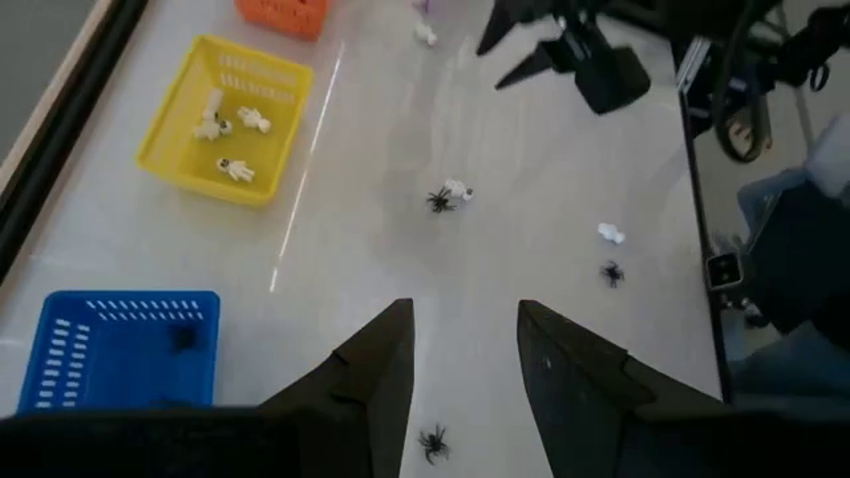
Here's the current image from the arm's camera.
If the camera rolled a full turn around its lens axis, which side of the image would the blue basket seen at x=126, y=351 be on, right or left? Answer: left
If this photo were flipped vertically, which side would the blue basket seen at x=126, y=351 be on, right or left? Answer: left
